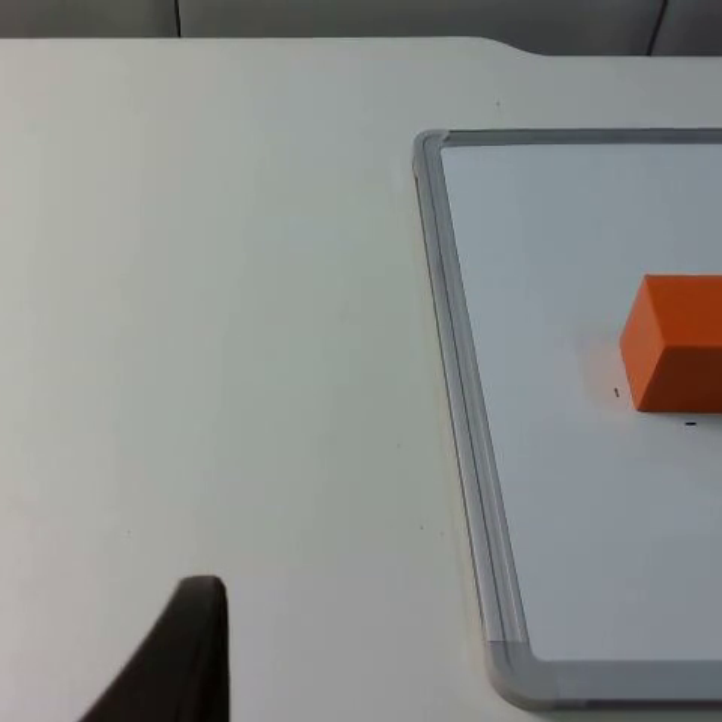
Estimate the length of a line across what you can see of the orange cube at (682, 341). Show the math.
True size ≈ 7.0 cm
Opposite edges: (682, 274), (682, 412)
Size in pixels = 412 − 274 = 138 px
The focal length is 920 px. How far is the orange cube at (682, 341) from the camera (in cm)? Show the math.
Distance from the camera = focal length × true size / size in pixels = 920 × 7.0 / 138 = 46.7 cm
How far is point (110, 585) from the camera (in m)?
0.422
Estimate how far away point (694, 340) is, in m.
0.438
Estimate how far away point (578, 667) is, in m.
0.394
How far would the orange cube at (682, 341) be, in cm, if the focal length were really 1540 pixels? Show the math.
Distance from the camera = focal length × true size / size in pixels = 1540 × 7.0 / 138 = 78.1 cm
